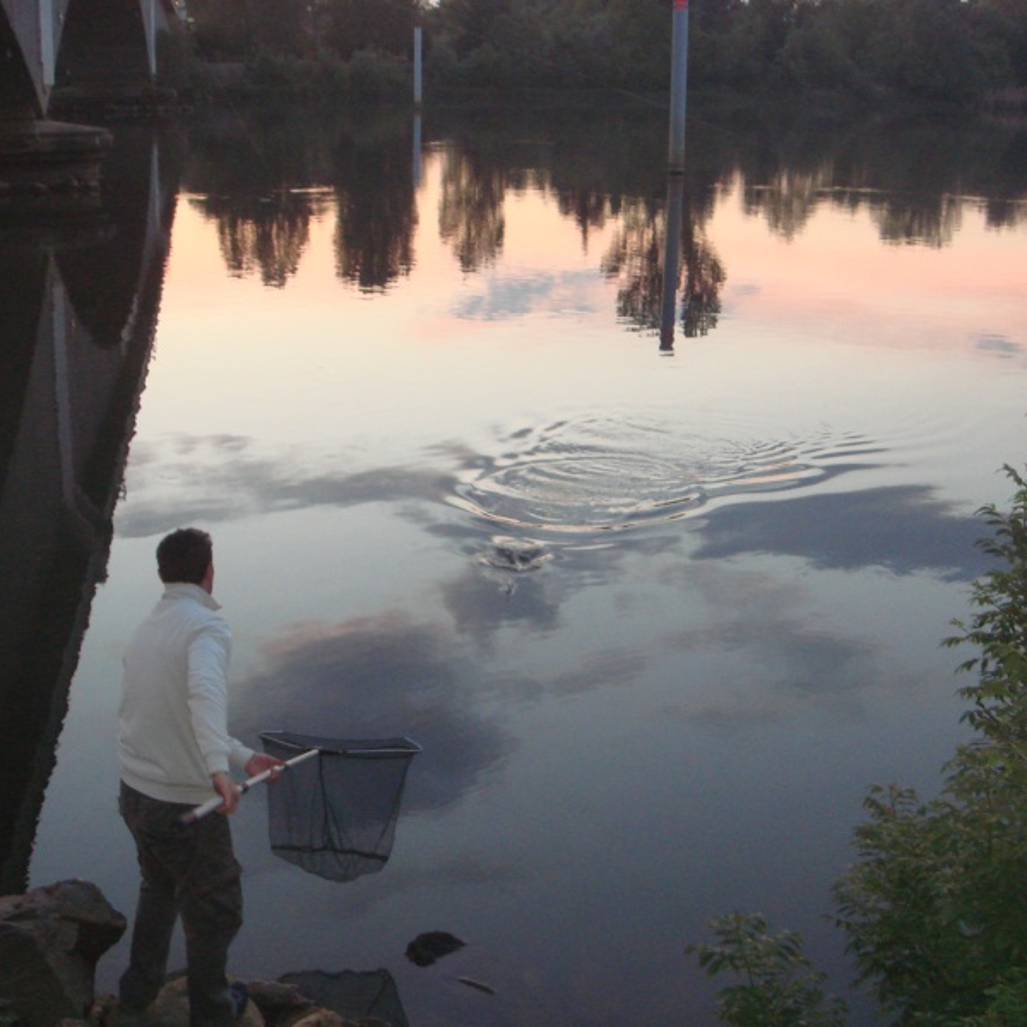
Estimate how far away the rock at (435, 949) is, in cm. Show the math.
Edges: (407, 960), (454, 935)
Real span ≈ 16.8 cm
Span in the image = √((454 - 407)² + (960 - 935)²) = 53 px
Focal length ≈ 1610 px
Depth = focal length · real span / span in the image = 1610 · 16.8 / 53 = 510.3 cm
